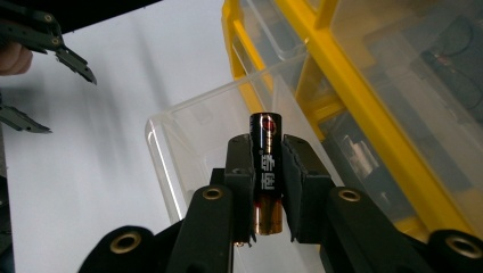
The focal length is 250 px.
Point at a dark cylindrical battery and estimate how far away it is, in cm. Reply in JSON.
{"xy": [265, 122], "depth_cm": 10.5}
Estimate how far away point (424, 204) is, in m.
0.09
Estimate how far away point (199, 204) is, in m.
0.07
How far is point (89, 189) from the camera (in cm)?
31.8
